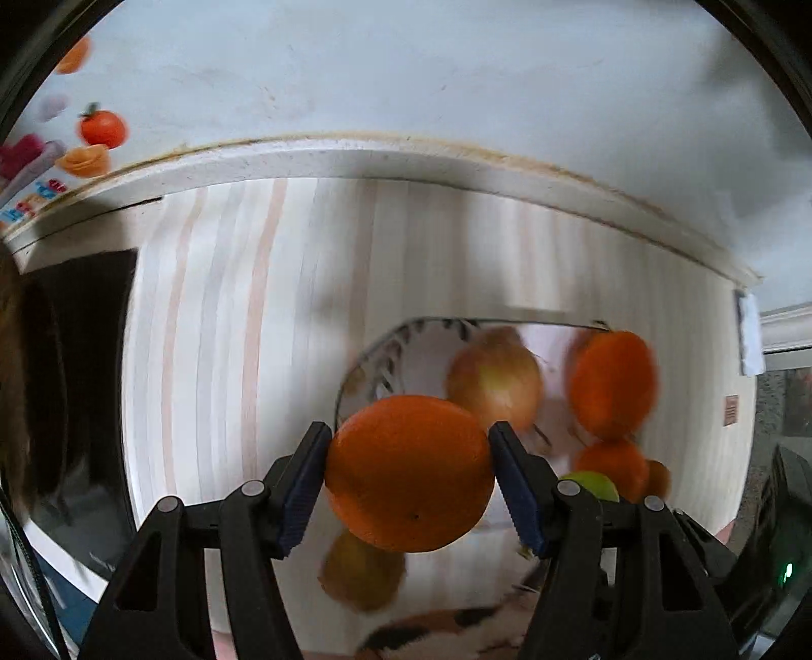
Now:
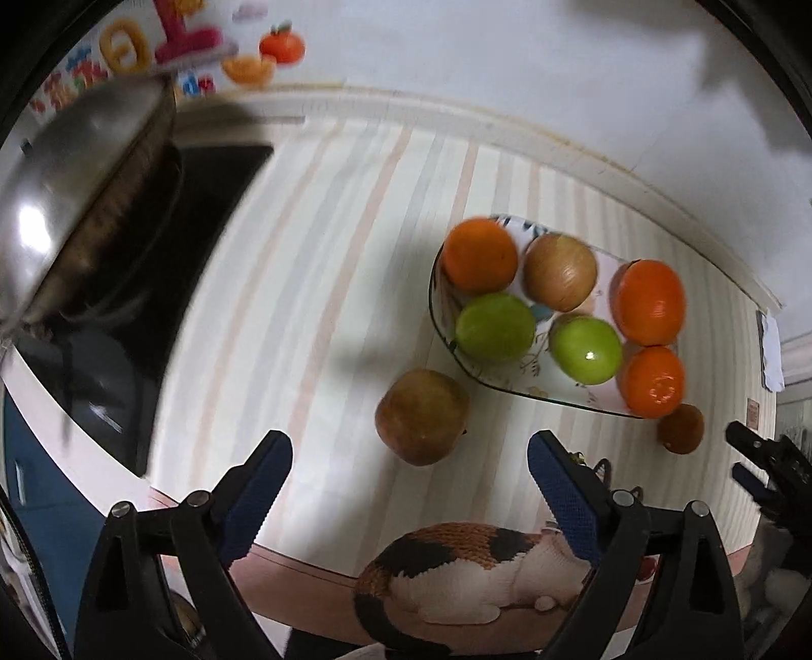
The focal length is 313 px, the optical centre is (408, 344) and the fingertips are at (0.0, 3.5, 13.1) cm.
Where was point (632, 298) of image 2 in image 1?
[588, 383]
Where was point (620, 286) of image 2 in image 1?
[575, 367]
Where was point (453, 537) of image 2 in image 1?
[422, 620]
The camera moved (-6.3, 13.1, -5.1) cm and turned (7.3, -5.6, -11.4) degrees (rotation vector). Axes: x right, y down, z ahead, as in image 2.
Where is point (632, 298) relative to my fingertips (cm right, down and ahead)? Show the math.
In image 1: (588, 383)
Lens distortion: too large to triangulate
Depth by eye ~ 24.1 cm
Right of the camera ~ 21.3 cm
Down from the camera ~ -4.3 cm
Offset = (right, down, depth) - fingertips = (21.3, -4.3, 24.1) - (0.0, 3.5, 13.1) = (21.3, -7.8, 11.0) cm
Would closing now pinch that exact spot? no
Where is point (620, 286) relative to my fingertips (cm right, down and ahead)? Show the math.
In image 1: (575, 367)
Lens distortion: too large to triangulate
Depth by eye ~ 25.8 cm
Right of the camera ~ 21.2 cm
Down from the camera ~ -5.8 cm
Offset = (right, down, depth) - fingertips = (21.2, -5.8, 25.8) - (0.0, 3.5, 13.1) = (21.2, -9.3, 12.7) cm
Would closing now pinch that exact spot? no
